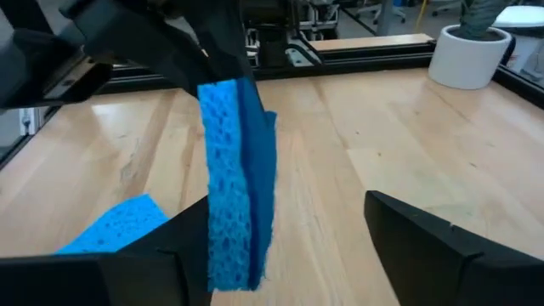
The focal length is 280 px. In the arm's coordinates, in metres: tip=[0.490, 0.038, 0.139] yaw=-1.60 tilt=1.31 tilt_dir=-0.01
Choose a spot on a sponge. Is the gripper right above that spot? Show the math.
Sponge: at (239, 182)
Where the gripper would land: below the picture
Error right in the picture ≈ -0.020 m
Error up in the picture ≈ -0.017 m, ignoring height (the point only appears above the landing spot because of the viewpoint)
Picture right, in the arm's axes = (cos(yaw), sin(yaw)) = (cos(-1.60), sin(-1.60)) = (-0.029, -1.000)
Picture up, in the arm's axes = (-sin(yaw), cos(yaw)) = (1.000, -0.029)
Move = error right × picture right + error up × picture up = -0.020 × (-0.029, -1.000) + (-0.017) × (1.000, -0.029) = (-0.016, 0.020) m
New position = tip + move = (0.490, 0.038) + (-0.016, 0.020) = (0.474, 0.058) m
Distance to move = √((-0.016)² + 0.020²) = 0.026 m
Lined up (within 0.02 m)? 0.026 ≥ 0.02, so no
